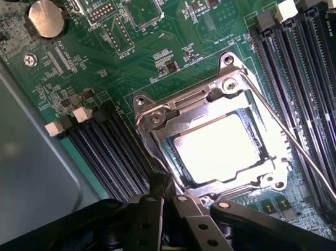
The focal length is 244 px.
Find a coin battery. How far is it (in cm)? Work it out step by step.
Location: (46, 18)
Endpoints: (37, 1), (57, 36)
Apparent size = sqrt((57 - 37)**2 + (36 - 1)**2) = 40 px
Real size ~ 2.1 cm
Distance = focal length * real size / apparent size = 244 * 2.1 / 40 = 12.8 cm
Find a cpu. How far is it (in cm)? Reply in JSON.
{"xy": [220, 150], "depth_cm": 14.9}
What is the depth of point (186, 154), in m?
0.152
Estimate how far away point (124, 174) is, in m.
0.169
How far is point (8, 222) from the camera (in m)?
0.116
